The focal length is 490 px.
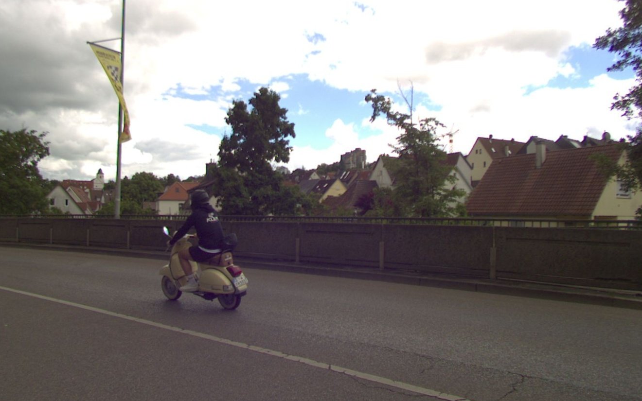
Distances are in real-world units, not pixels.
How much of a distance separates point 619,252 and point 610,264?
0.72 ft

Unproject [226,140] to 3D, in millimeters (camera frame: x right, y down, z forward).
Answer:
(-4295, -2654, 21651)

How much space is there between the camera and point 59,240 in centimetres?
1621

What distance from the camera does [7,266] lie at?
12.1 metres

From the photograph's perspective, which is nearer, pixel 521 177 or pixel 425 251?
pixel 425 251

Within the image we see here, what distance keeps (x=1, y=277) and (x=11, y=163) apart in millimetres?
23140

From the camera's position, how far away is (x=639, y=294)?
7.55 meters

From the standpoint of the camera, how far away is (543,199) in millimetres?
37802

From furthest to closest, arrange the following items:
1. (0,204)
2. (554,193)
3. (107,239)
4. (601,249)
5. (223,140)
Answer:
(554,193) → (0,204) → (223,140) → (107,239) → (601,249)

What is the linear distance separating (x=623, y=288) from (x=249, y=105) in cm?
1764

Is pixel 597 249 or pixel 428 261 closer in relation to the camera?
pixel 597 249

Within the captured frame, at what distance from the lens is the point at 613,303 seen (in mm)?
7094

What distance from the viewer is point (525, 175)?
135ft

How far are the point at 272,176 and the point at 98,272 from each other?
11172 mm

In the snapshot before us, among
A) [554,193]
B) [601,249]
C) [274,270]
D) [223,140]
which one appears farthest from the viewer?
[554,193]

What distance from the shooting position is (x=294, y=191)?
2199 cm

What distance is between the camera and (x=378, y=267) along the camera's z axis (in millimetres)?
9800

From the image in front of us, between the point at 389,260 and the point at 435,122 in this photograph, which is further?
the point at 435,122

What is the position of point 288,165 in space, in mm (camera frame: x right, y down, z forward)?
(-1549, -1603, 22542)

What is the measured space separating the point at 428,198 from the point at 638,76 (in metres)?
7.57

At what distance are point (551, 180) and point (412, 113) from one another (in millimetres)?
24934

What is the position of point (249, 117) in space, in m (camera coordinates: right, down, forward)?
(-3.23, -3.59, 21.55)

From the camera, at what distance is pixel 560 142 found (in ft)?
247
